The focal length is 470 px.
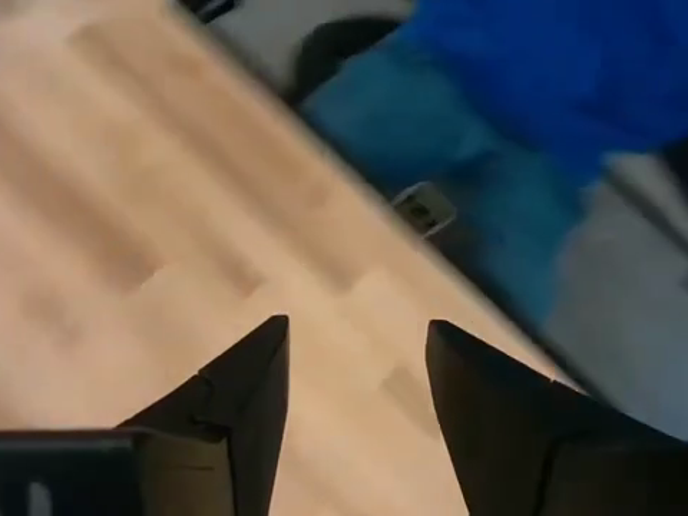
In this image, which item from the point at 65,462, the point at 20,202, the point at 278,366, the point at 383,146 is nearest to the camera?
the point at 65,462

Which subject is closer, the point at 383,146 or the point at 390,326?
the point at 390,326

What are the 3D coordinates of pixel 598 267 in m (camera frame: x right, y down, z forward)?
(0.870, 0.032, 1.612)

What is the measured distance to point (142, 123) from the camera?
0.388m

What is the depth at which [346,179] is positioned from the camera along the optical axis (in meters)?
0.431

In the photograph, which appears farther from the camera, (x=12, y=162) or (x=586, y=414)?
(x=12, y=162)

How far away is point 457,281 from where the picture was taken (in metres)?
0.429

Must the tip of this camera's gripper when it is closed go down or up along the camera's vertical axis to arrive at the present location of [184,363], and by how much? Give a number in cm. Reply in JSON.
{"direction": "down", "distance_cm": 5.7}

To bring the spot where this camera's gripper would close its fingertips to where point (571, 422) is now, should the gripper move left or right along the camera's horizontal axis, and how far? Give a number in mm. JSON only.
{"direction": "right", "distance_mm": 24}

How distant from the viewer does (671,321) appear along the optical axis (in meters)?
1.632

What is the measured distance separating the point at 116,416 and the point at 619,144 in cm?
65.4

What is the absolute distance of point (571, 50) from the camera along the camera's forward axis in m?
0.572

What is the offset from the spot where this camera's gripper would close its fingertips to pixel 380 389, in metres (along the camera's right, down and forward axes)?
(0.022, 0.085, 0.262)

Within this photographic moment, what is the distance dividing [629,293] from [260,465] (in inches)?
72.36

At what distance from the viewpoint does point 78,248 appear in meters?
0.338

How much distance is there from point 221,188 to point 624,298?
1.619m

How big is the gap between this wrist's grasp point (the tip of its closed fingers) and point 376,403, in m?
0.274

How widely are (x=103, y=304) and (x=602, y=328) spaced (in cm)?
158.2

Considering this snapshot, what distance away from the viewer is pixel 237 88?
1.411 ft

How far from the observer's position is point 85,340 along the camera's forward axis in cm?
31.8

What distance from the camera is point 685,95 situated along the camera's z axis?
0.547 meters

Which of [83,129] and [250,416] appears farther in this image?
[83,129]

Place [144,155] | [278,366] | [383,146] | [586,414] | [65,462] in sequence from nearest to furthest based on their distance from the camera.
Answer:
[65,462] < [586,414] < [278,366] < [144,155] < [383,146]

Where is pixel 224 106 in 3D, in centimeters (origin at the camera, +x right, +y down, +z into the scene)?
(-10.9, -13.7, 41.9)

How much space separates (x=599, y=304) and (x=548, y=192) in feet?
3.639

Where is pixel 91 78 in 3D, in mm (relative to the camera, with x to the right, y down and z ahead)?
(-217, -154, 389)

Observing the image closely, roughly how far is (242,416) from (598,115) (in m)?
0.661
